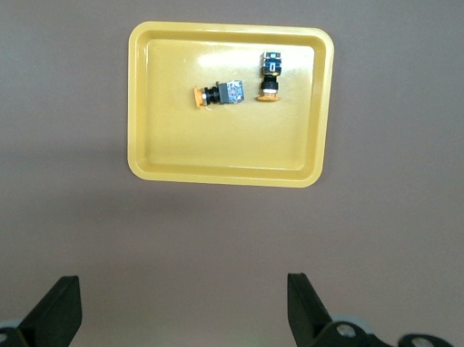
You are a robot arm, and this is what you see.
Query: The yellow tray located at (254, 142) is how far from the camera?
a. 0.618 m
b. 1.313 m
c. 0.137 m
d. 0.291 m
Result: a
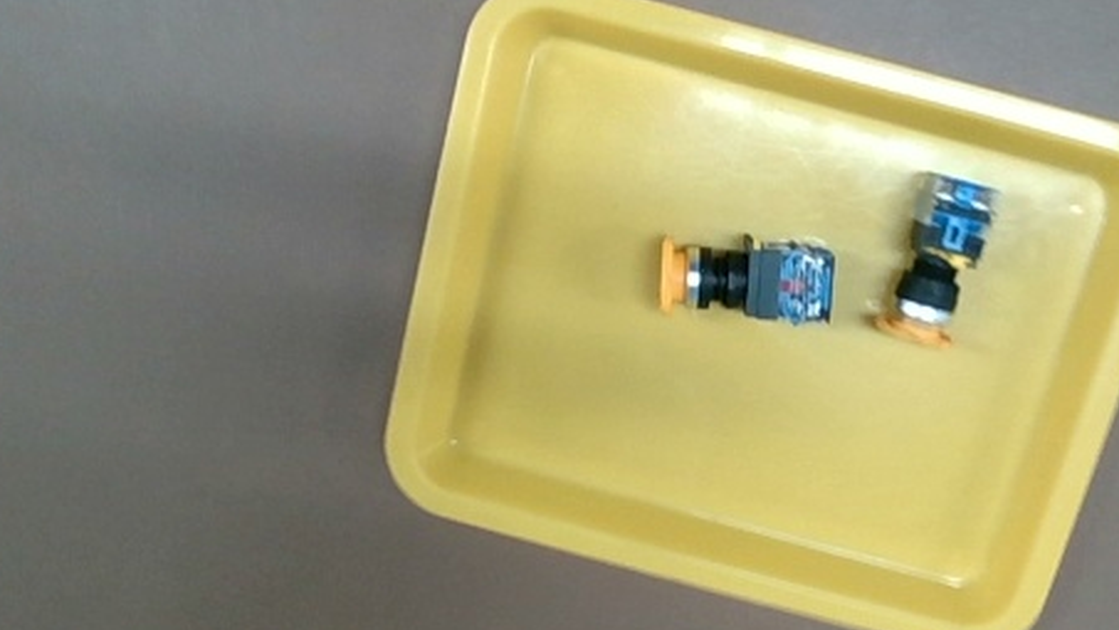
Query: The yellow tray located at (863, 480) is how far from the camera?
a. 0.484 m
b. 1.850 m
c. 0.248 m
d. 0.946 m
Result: a
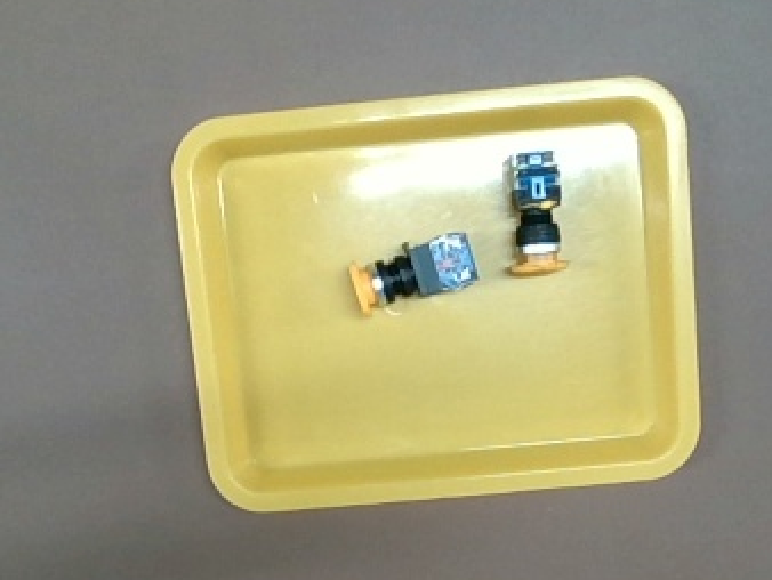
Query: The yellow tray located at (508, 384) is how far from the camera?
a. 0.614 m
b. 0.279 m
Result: a
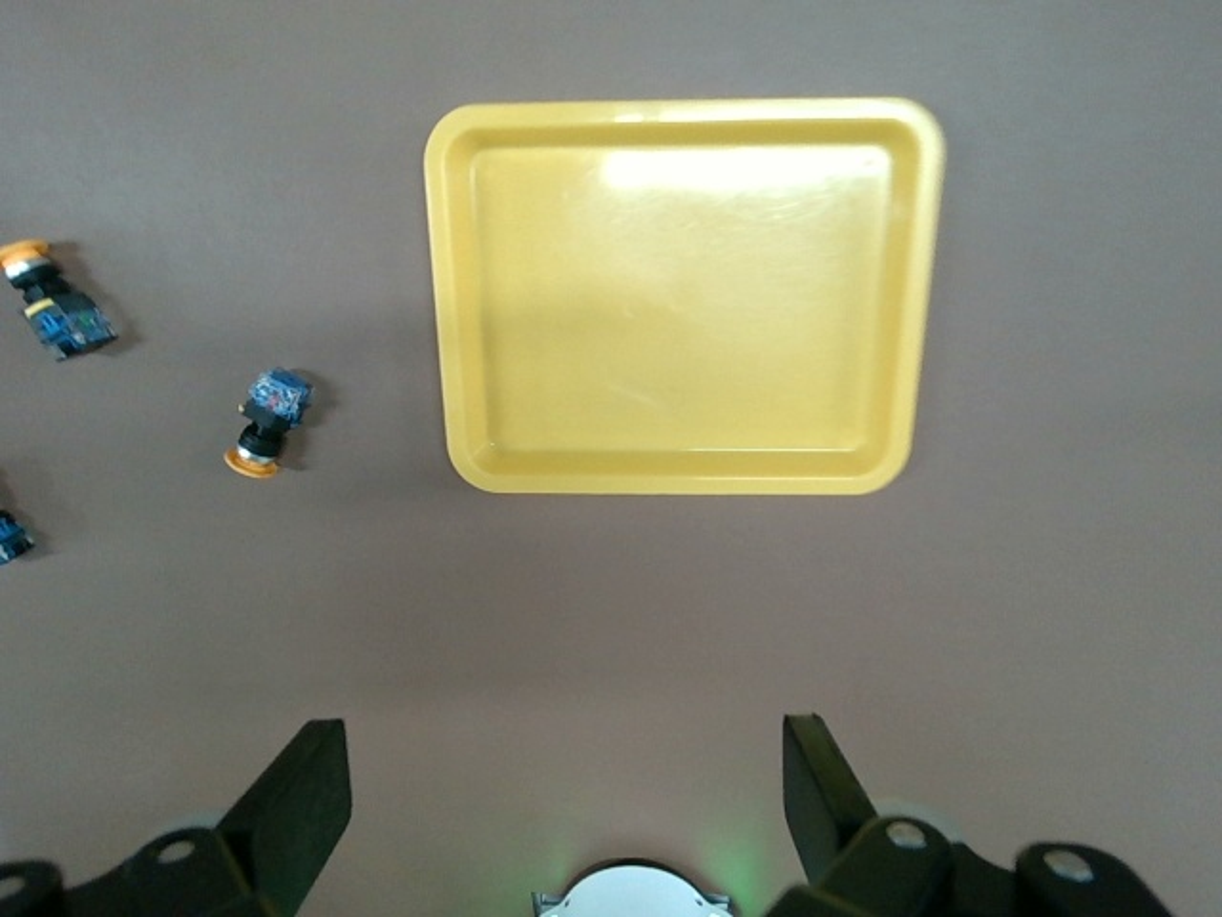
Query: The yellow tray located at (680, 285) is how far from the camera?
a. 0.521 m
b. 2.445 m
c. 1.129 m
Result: a
